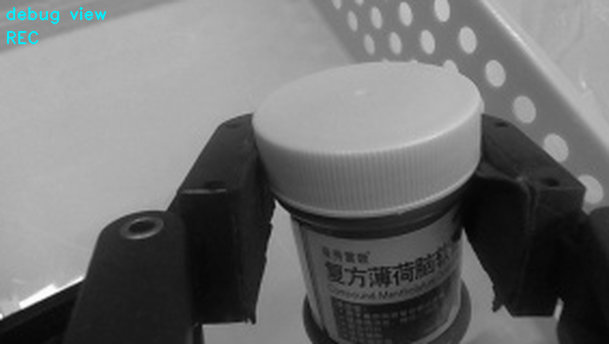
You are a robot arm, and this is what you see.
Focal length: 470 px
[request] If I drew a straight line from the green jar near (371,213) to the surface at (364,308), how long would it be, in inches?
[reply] 0.8 inches
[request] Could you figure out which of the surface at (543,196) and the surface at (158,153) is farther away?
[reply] the surface at (158,153)
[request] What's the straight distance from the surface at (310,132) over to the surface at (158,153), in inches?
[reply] 5.6 inches
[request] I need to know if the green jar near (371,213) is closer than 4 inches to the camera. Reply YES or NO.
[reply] YES
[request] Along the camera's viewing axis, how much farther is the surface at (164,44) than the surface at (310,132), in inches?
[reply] 6.1 inches
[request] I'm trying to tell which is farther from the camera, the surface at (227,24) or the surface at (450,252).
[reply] the surface at (227,24)
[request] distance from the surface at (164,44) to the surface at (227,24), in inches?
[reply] 1.2 inches
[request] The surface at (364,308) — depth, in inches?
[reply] 3.3 inches
